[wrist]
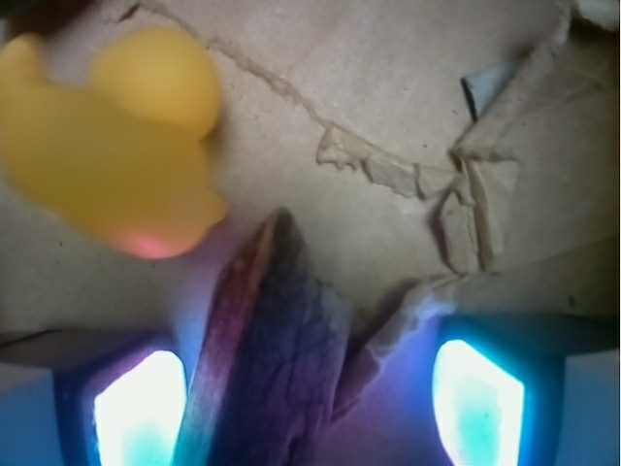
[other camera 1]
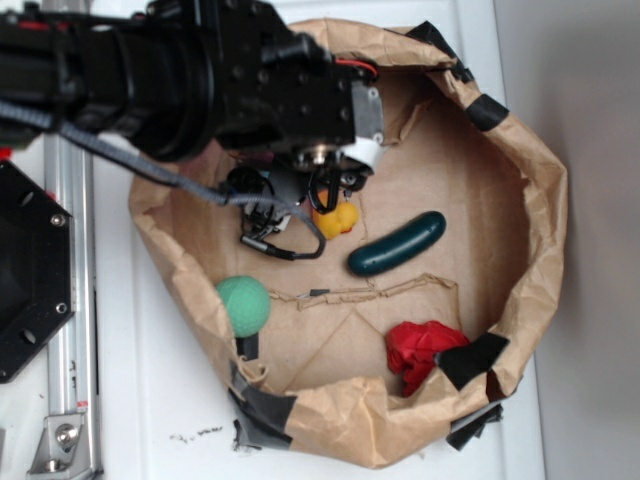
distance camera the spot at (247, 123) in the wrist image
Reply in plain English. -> Around 3.1 in.
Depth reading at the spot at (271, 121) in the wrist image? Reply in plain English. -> Somewhere near 3.0 in.
